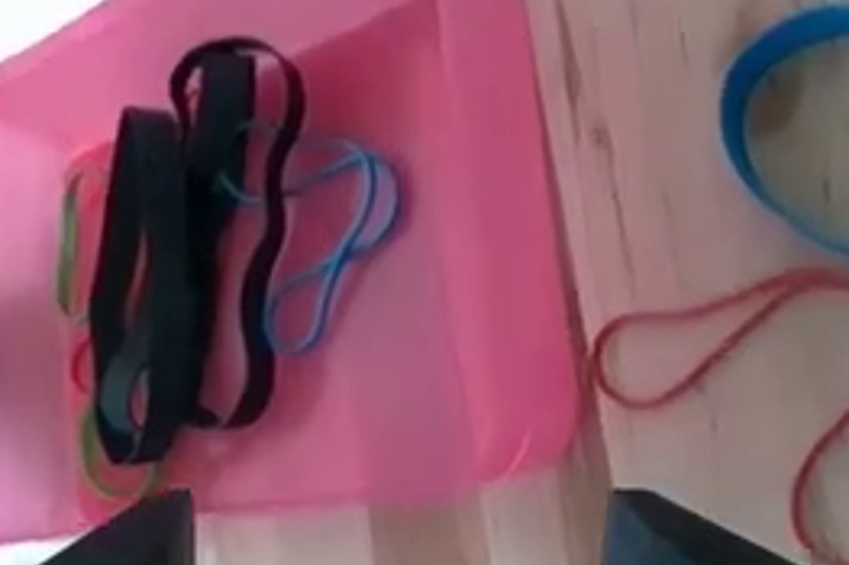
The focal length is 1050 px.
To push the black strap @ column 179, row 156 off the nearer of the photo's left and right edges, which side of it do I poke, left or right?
right
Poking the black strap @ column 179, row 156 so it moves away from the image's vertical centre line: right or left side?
right
